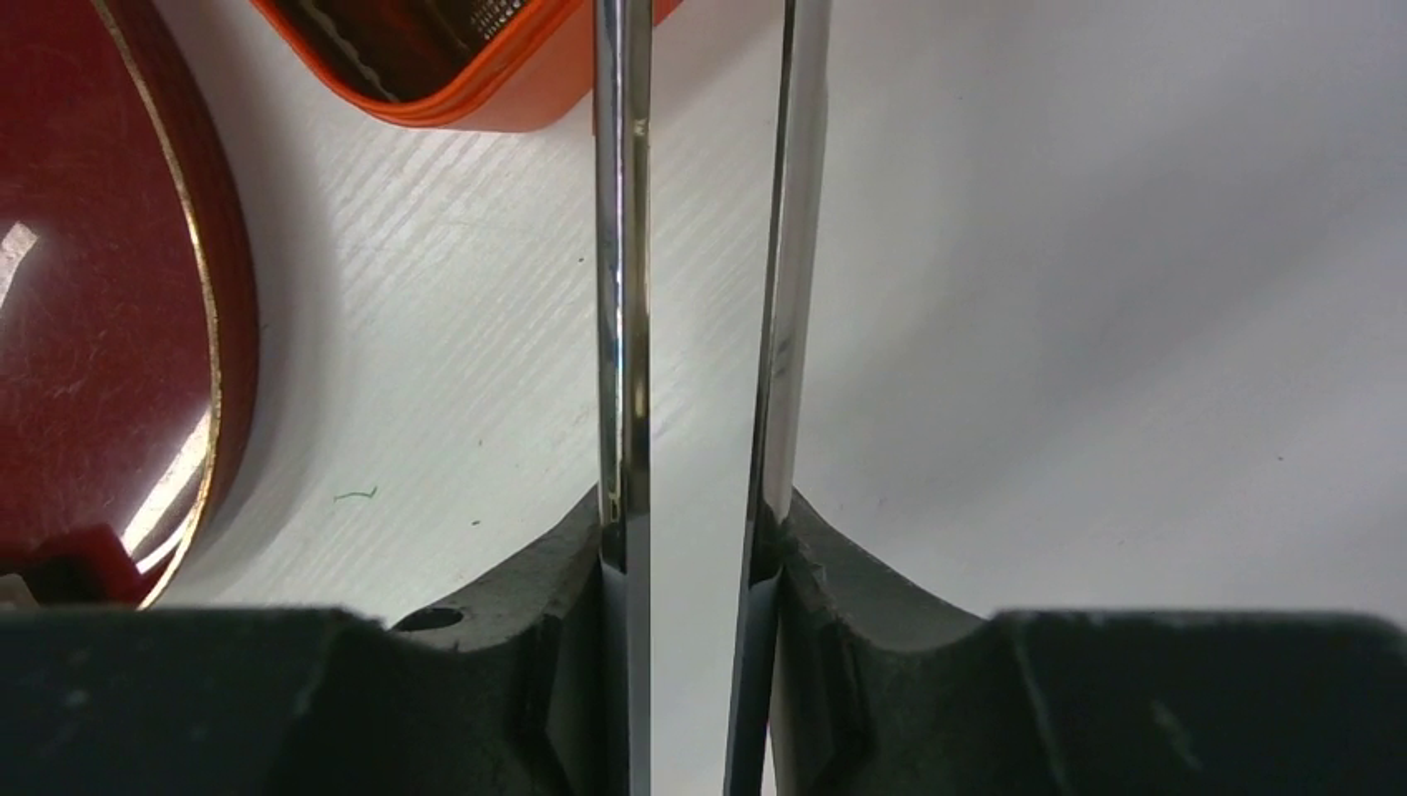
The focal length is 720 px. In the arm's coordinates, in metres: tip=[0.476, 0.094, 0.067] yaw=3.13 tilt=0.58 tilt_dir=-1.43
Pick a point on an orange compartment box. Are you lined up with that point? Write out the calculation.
Orange compartment box: pixel (402, 65)
Spot straight below the gripper: (714, 398)
Error right in the picture: about -0.063 m
Error up in the picture: about 0.083 m
Picture right, in the arm's axes = (cos(yaw), sin(yaw)) = (cos(3.13), sin(3.13)) = (-1.000, 0.012)
Picture up, in the arm's axes = (-sin(yaw), cos(yaw)) = (-0.012, -1.000)
Move = error right * picture right + error up * picture up = -0.063 * (-1.000, 0.012) + 0.083 * (-0.012, -1.000) = (0.062, -0.084) m
Goal = tip + move = (0.476, 0.094) + (0.062, -0.084) = (0.538, 0.010) m
Length of the move = sqrt(0.062^2 + (-0.084)^2) = 0.104 m
Lined up (within 0.02 m)? 0.104 >= 0.02, so no
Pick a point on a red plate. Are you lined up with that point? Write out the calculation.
Red plate: pixel (130, 327)
Spot straight below the gripper: (714, 398)
Error right in the picture: about -0.180 m
Error up in the picture: about 0.017 m
Picture right, in the arm's axes = (cos(yaw), sin(yaw)) = (cos(3.13), sin(3.13)) = (-1.000, 0.012)
Picture up, in the arm's axes = (-sin(yaw), cos(yaw)) = (-0.012, -1.000)
Move = error right * picture right + error up * picture up = -0.180 * (-1.000, 0.012) + 0.017 * (-0.012, -1.000) = (0.180, -0.019) m
Goal = tip + move = (0.476, 0.094) + (0.180, -0.019) = (0.656, 0.075) m
Length of the move = sqrt(0.180^2 + (-0.019)^2) = 0.181 m
Lined up (within 0.02 m)? 0.181 >= 0.02, so no
